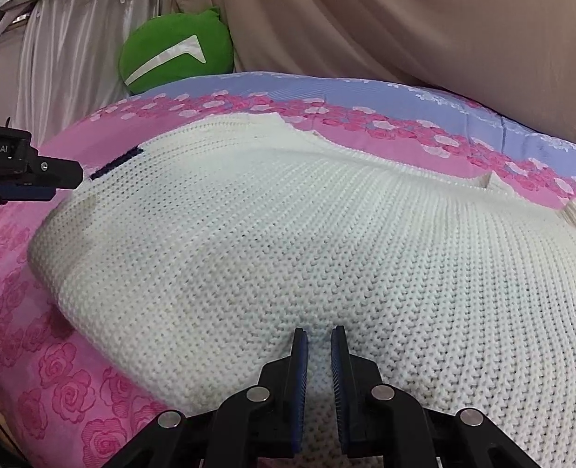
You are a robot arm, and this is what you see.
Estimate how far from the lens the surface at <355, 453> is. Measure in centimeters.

5.6 cm

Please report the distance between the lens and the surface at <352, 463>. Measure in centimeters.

7.4 cm

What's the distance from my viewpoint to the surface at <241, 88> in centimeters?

47.4 cm

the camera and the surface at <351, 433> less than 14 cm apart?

yes

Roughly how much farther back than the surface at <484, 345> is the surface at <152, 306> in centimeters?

3.0 cm

